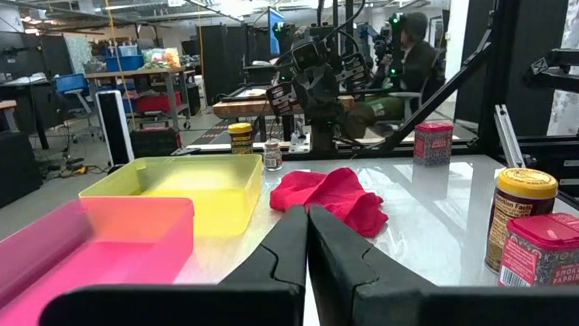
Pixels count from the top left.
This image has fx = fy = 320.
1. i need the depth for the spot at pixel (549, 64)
Depth: 65.3 cm.
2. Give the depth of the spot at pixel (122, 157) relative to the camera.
It's 223.6 cm away.
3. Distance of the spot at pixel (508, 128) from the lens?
67.0 cm or so.
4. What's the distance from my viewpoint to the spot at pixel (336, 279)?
Approximately 7.1 cm.
